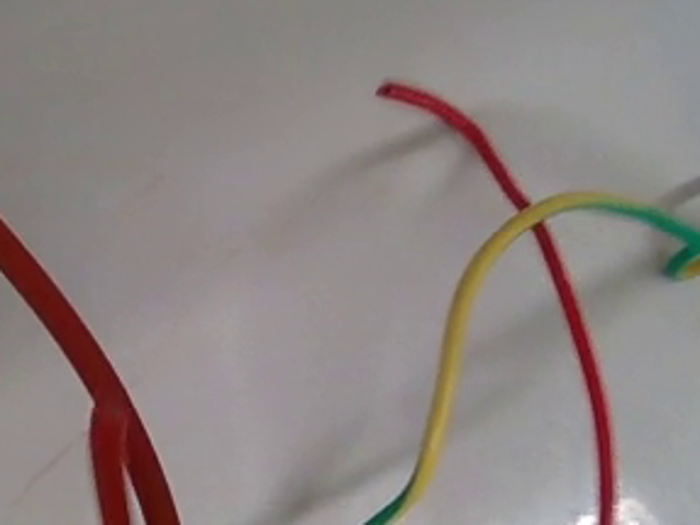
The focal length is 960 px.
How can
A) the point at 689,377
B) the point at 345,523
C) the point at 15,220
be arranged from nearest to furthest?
the point at 15,220, the point at 345,523, the point at 689,377

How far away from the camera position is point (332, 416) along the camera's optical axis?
0.17 m

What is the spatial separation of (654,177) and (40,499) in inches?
4.95

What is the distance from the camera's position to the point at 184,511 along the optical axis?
161mm

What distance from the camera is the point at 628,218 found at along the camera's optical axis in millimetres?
189

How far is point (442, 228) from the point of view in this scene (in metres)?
0.18

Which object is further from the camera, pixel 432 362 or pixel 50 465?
pixel 432 362

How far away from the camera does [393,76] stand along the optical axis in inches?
6.81

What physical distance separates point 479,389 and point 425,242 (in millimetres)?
29

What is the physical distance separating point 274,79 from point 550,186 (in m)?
0.06

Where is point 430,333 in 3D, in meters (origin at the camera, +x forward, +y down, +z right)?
(0.176, 0.013, 0.014)

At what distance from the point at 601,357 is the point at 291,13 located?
85mm

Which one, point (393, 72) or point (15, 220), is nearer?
point (15, 220)

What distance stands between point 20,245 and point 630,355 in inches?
4.48

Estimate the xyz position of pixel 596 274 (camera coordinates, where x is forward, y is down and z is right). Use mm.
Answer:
(187, 3, 44)

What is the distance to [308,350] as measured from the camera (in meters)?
0.17

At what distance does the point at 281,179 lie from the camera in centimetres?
16.6

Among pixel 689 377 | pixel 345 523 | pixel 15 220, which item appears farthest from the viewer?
pixel 689 377

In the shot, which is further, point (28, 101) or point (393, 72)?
point (393, 72)

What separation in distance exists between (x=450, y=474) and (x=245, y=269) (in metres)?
0.05

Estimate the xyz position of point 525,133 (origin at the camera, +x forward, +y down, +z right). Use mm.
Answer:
(182, -23, 30)

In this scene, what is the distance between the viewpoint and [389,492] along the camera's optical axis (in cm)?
17.4

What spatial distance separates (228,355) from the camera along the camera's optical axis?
6.43 inches
